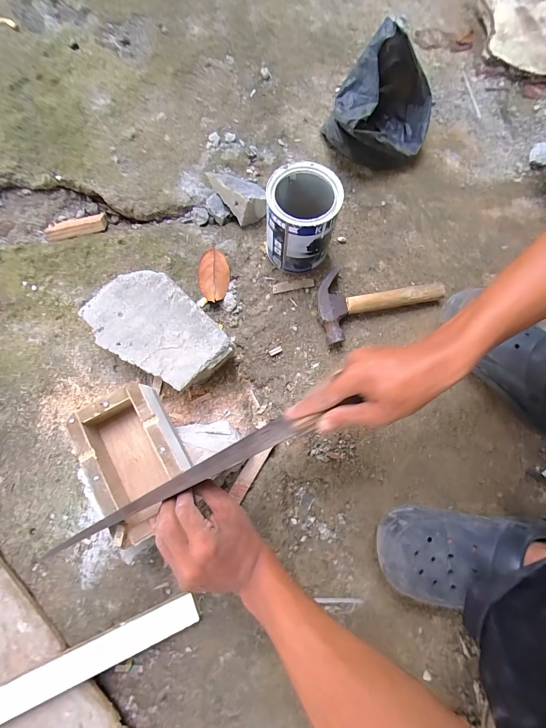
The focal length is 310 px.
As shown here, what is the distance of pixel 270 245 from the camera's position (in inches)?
20.36

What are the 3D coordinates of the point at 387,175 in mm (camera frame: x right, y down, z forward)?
(227, -374, 609)

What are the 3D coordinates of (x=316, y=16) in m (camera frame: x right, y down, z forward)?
(0.099, -0.785, 0.695)

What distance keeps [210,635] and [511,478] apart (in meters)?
0.505

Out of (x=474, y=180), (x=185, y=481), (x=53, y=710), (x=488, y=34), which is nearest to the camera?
(x=185, y=481)

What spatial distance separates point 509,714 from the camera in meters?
0.251

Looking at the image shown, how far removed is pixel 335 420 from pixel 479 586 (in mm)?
271

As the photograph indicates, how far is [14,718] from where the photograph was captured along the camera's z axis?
385mm

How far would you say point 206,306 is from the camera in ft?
1.768

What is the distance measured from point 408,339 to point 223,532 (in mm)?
418

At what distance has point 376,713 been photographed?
187mm

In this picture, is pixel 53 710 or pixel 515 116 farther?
pixel 515 116

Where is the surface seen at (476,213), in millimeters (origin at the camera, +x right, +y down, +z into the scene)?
(394, -291, 596)

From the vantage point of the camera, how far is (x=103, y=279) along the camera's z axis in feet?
1.772

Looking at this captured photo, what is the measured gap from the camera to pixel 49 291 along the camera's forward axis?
20.96 inches

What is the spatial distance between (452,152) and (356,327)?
441 millimetres

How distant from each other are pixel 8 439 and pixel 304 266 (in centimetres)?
55.1

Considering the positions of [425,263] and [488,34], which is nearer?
[425,263]

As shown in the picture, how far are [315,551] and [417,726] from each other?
0.294m

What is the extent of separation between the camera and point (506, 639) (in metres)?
0.299

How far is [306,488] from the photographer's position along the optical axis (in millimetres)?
485

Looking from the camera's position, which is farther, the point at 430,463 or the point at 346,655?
the point at 430,463

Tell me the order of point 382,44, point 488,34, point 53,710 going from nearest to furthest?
point 53,710 → point 382,44 → point 488,34
